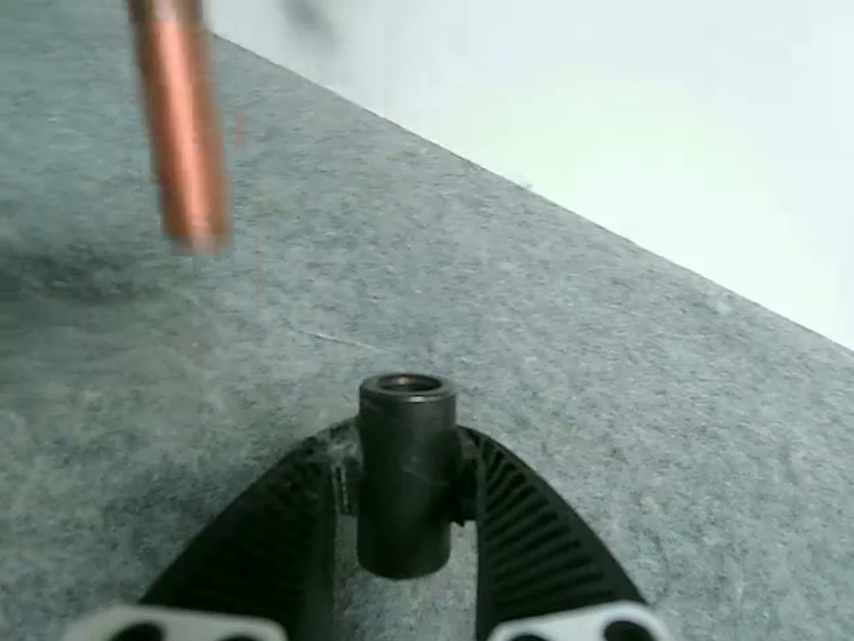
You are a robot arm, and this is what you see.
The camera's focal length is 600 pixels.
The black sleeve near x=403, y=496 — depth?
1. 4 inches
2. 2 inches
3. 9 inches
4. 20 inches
1.
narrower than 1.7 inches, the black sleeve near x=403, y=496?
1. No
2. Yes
2.
